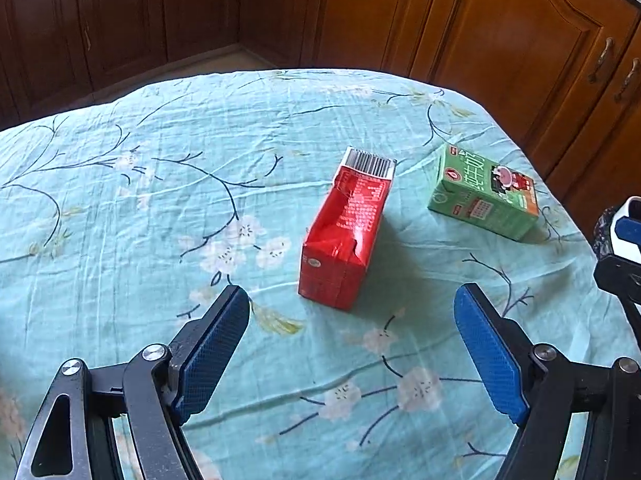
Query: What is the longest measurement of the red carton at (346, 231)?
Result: 9.0 cm.
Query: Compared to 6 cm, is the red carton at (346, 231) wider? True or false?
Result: False.
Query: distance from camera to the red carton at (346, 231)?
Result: 14.7 cm.
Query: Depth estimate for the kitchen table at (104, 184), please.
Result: 18.4 cm.
